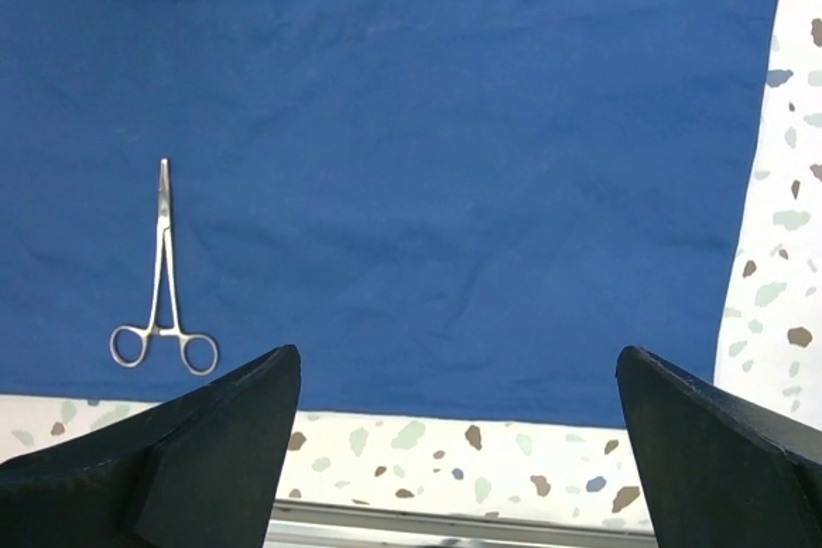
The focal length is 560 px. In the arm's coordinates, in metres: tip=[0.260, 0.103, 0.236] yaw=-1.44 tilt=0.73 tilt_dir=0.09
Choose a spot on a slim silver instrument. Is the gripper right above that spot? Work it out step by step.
Slim silver instrument: at (164, 216)
Where the gripper would land: (450, 271)
Error right in the picture ≈ -0.182 m
Error up in the picture ≈ 0.037 m
Picture right, in the arm's axes = (cos(yaw), sin(yaw)) = (cos(-1.44), sin(-1.44)) = (0.130, -0.991)
Picture up, in the arm's axes = (-sin(yaw), cos(yaw)) = (0.991, 0.130)
Move = error right × picture right + error up × picture up = -0.182 × (0.130, -0.991) + 0.037 × (0.991, 0.130) = (0.013, 0.185) m
Target = tip + move = (0.260, 0.103) + (0.013, 0.185) = (0.273, 0.288) m
Distance to move = √(0.013² + 0.185²) = 0.185 m
Lined up (within 0.02 m)? 0.185 ≥ 0.02, so no
